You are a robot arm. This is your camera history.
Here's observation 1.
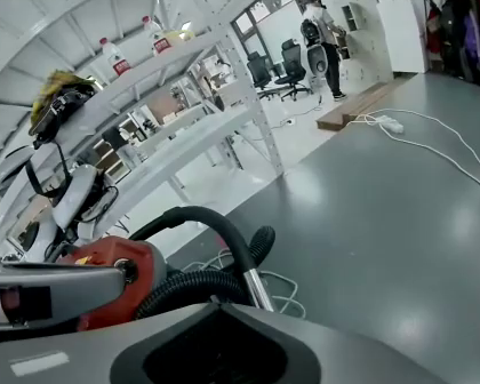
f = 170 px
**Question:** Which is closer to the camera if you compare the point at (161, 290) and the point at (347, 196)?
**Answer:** The point at (161, 290).

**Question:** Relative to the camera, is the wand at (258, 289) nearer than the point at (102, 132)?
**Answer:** Yes.

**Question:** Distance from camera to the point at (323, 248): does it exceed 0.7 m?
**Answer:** No.

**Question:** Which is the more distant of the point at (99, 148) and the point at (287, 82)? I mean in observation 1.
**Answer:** The point at (99, 148).

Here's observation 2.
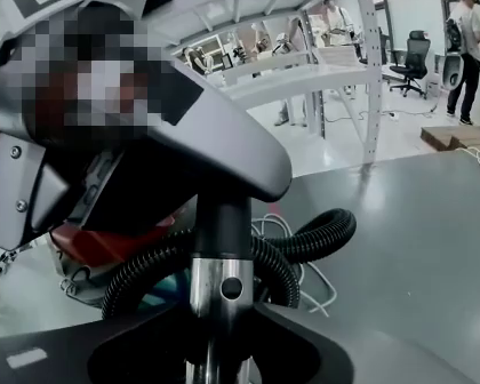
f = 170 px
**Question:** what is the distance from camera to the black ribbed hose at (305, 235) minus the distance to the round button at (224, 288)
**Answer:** About 0.143 m.

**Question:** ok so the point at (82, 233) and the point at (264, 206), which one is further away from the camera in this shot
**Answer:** The point at (264, 206).

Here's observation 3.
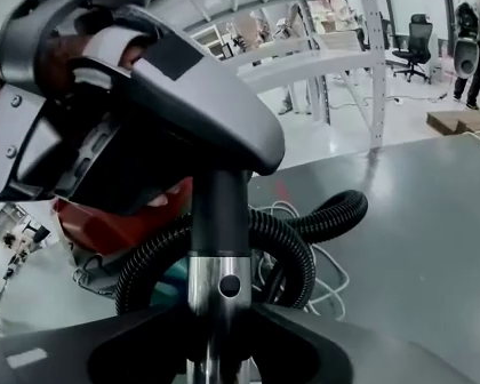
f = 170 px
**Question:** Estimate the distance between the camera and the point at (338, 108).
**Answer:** About 1.683 m.

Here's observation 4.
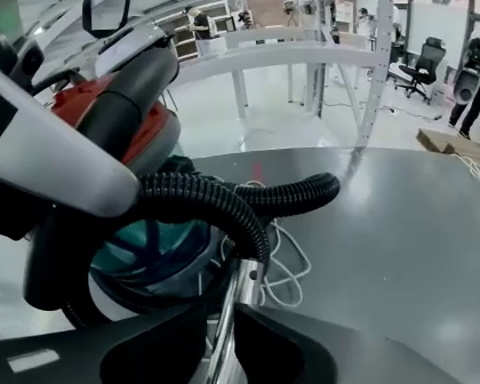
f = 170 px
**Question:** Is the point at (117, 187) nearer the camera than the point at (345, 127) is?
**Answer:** Yes.

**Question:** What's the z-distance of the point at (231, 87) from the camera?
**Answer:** About 2.009 m.

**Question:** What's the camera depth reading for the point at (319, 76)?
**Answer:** About 1.019 m.

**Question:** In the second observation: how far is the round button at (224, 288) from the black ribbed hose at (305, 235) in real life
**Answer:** About 0.170 m.

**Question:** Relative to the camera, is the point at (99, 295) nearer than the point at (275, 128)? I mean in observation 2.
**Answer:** Yes.

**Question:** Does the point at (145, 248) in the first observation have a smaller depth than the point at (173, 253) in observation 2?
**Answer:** No.

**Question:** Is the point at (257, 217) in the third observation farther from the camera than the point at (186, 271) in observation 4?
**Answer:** No.

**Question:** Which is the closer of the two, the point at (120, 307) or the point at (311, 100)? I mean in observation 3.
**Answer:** The point at (120, 307).

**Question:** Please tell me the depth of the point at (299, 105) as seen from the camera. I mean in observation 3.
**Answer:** About 1.925 m.

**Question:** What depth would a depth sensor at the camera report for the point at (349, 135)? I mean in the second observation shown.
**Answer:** About 1.470 m.

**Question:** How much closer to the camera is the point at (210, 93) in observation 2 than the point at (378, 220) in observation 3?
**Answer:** 0.347 m.

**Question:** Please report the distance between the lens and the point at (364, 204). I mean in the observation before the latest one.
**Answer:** About 0.223 m.

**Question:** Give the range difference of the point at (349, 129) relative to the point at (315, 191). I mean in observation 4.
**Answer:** About 1.137 m.

